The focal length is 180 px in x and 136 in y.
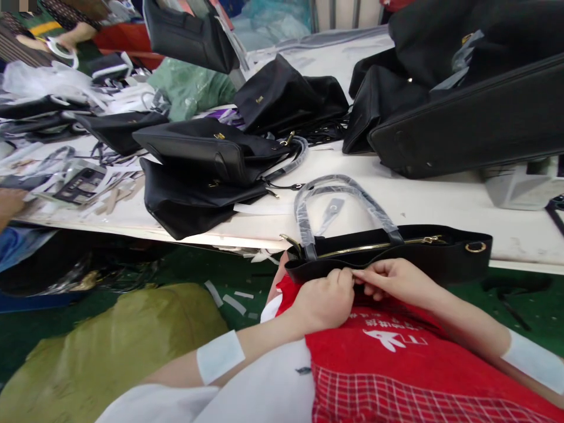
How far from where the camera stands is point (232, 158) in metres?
0.422

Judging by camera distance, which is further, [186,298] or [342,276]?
[186,298]

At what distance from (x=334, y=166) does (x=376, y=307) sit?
1.430 ft

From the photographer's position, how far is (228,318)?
101.9 cm

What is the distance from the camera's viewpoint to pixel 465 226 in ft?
1.122

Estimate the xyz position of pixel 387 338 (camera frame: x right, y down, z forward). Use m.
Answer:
(0.123, 0.197, 0.205)

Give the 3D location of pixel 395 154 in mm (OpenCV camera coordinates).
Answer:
(244, -161, 373)

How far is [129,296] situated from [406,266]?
3.710 ft

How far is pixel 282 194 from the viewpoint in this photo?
19.44 inches

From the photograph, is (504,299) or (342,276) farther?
(504,299)

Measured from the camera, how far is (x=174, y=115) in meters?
0.853

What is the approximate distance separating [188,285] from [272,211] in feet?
3.020

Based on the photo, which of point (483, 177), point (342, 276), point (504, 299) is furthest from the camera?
point (504, 299)

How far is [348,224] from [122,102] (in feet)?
4.886

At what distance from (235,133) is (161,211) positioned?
0.422 metres

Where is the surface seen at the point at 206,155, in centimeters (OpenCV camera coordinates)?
(-17.2, -16.9, 43.9)

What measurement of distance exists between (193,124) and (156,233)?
45.9 cm

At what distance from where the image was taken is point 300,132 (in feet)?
2.086

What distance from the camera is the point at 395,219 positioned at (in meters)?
0.382

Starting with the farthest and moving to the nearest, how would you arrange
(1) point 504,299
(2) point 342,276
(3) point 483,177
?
(1) point 504,299 → (3) point 483,177 → (2) point 342,276

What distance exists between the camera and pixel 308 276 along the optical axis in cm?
31.9

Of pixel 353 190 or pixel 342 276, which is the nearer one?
pixel 342 276

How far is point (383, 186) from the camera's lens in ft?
1.414
